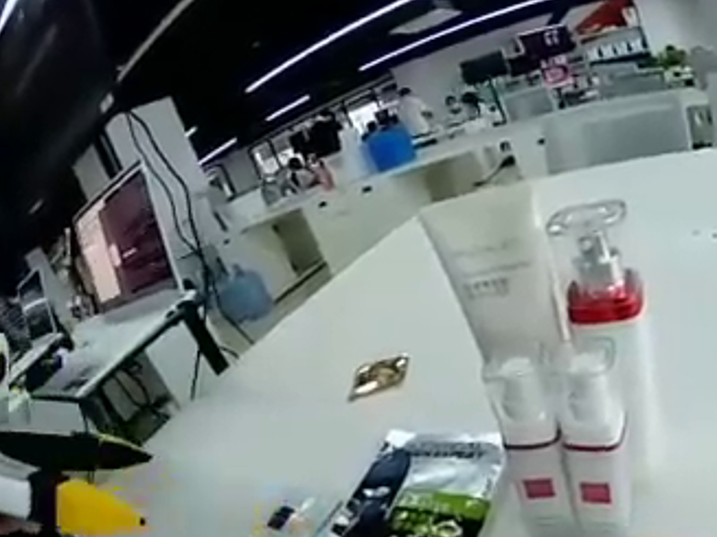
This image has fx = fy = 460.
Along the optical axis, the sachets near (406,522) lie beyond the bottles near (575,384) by 10 cm.
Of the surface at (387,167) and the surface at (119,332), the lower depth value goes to the surface at (119,332).
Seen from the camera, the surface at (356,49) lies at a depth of 533 cm.
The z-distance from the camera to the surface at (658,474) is 21 cm.
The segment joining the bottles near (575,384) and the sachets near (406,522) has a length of 17 cm.
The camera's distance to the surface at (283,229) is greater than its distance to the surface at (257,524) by 368 cm.
